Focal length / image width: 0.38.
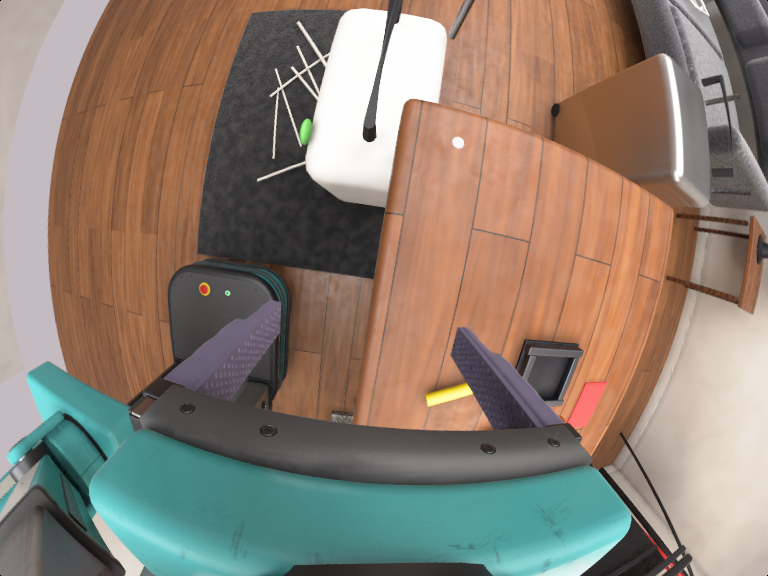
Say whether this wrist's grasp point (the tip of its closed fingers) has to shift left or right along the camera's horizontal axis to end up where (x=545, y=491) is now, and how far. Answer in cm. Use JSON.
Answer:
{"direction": "right", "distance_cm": 5.0}

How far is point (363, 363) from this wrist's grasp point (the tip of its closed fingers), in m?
0.251

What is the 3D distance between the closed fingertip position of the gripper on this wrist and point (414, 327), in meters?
0.226

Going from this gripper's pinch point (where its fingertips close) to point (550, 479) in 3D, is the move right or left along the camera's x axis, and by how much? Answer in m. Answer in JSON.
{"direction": "right", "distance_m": 0.054}

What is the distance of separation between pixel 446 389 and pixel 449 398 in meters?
0.016

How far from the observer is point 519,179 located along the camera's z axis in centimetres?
38.0

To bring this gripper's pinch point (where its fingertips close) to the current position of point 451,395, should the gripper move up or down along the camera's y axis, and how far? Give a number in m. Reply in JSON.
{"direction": "down", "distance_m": 0.141}

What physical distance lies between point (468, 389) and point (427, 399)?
0.223 ft

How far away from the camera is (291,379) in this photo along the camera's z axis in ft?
4.220

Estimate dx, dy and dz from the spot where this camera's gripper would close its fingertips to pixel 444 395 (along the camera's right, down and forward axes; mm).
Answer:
(107, 140, 226)

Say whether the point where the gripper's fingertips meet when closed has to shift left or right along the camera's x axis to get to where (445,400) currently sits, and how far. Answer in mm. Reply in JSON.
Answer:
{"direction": "right", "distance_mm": 110}

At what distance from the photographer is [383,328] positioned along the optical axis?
421 millimetres

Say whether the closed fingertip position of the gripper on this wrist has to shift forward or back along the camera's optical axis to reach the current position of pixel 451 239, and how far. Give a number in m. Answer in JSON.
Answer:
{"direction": "forward", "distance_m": 0.191}

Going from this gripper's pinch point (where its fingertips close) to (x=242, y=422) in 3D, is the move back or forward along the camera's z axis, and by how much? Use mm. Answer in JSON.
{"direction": "back", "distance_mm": 143}

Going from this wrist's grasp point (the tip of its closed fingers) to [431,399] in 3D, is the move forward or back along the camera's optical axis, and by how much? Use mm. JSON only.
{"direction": "forward", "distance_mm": 226}

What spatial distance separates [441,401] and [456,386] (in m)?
0.034

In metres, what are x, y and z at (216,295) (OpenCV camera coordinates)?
(-0.593, 0.027, 0.905)

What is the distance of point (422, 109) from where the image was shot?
1.155 ft

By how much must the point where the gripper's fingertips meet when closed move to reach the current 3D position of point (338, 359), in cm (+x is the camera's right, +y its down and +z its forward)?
(-19.5, 29.3, 106.7)

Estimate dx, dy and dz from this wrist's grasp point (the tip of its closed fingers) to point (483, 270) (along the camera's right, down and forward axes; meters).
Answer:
(0.158, -0.057, 0.203)
